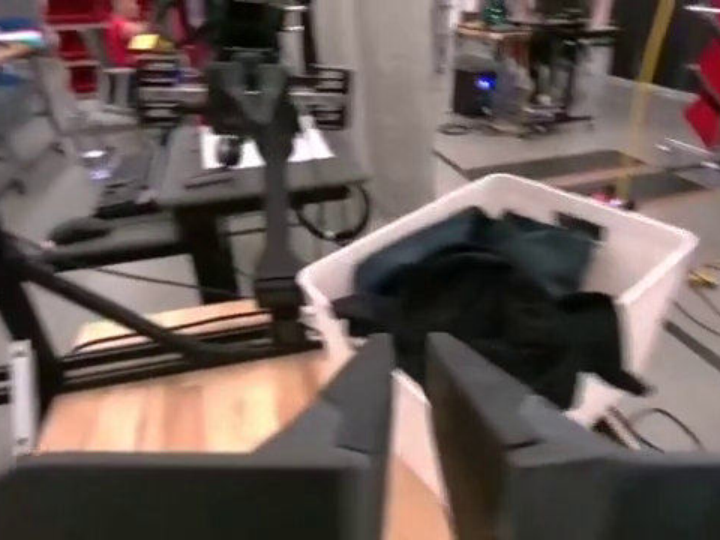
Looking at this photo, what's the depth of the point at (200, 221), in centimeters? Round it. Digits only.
104
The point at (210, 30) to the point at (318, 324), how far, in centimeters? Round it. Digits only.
33
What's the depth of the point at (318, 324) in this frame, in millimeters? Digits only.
583
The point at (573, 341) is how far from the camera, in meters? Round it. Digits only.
0.48
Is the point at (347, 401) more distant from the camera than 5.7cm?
yes
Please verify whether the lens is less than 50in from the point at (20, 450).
yes
